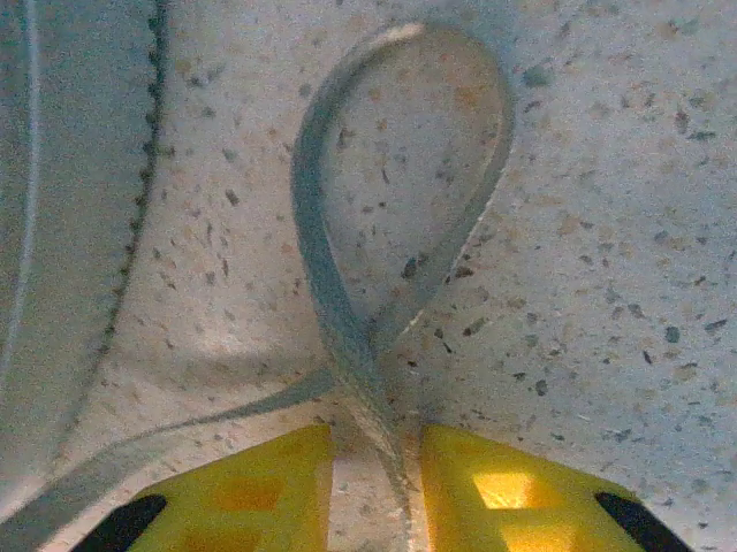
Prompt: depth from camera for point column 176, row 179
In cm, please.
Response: 8cm

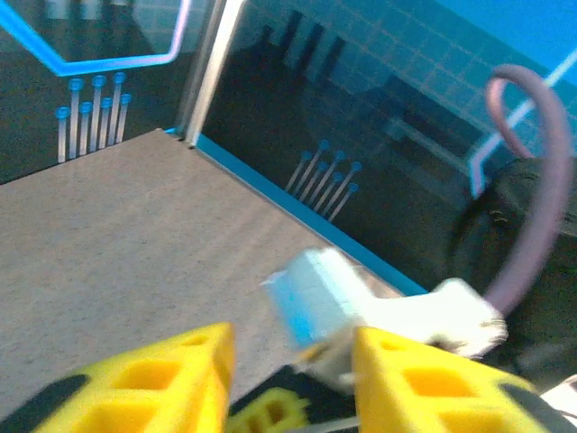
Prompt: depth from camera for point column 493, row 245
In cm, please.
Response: 14cm

